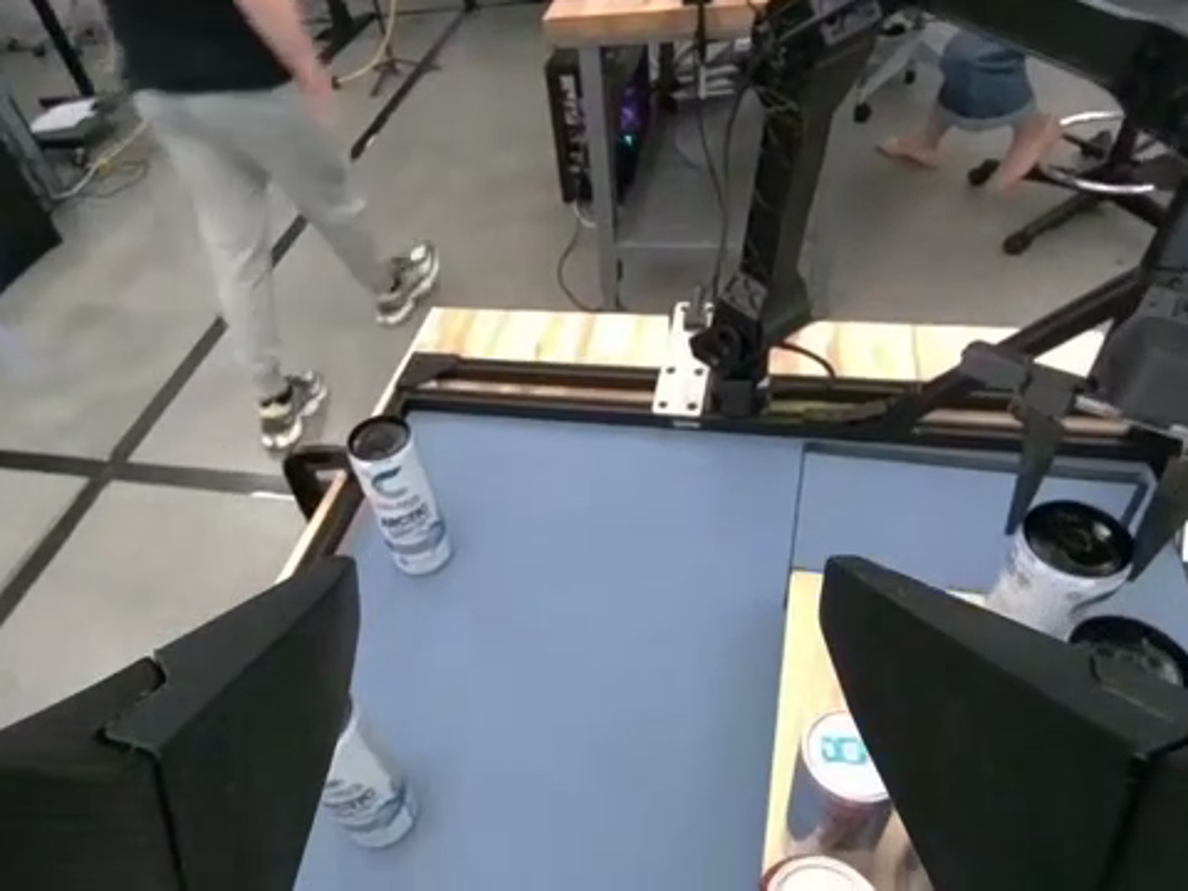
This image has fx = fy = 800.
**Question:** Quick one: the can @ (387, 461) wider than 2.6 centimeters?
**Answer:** yes

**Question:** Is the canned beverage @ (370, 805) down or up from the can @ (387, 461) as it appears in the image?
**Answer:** down

